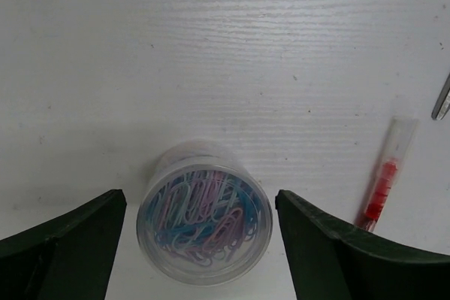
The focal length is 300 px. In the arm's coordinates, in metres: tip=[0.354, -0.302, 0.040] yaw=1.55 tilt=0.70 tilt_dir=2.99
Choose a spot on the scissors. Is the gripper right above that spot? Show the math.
Scissors: at (439, 112)
Where the gripper would land: (200, 195)
Error right in the image ≈ 0.150 m
Error up in the image ≈ 0.040 m
Image right, in the arm's axes = (cos(yaw), sin(yaw)) = (cos(1.55), sin(1.55)) = (0.021, 1.000)
Image up, in the arm's axes = (-sin(yaw), cos(yaw)) = (-1.000, 0.021)
Move = error right × image right + error up × image up = 0.150 × (0.021, 1.000) + 0.040 × (-1.000, 0.021) = (-0.037, 0.151) m
Target = tip + move = (0.354, -0.302) + (-0.037, 0.151) = (0.317, -0.151) m
Length of the move = √((-0.037)² + 0.151²) = 0.155 m
Lined up (within 0.02 m)? 0.155 ≥ 0.02, so no
